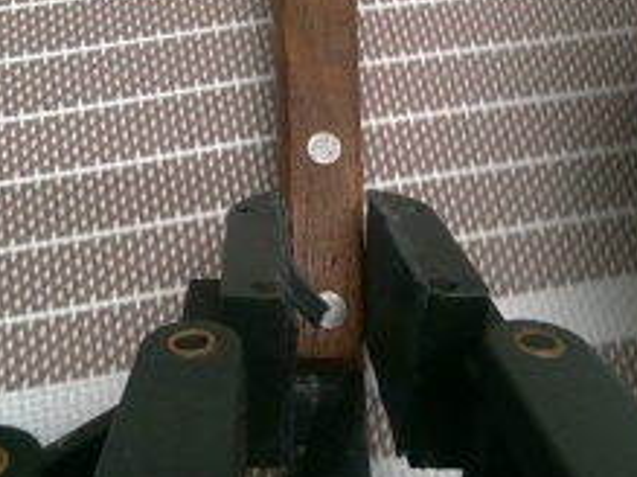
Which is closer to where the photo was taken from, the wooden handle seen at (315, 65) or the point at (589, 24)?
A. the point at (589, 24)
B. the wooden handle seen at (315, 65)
B
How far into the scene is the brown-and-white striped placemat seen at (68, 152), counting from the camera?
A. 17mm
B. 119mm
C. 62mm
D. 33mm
B
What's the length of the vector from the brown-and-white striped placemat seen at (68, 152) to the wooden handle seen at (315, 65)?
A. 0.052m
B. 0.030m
A
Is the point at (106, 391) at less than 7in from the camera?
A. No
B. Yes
B
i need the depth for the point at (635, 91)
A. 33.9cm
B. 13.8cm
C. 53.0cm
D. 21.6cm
B
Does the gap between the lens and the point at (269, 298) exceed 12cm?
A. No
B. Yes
A
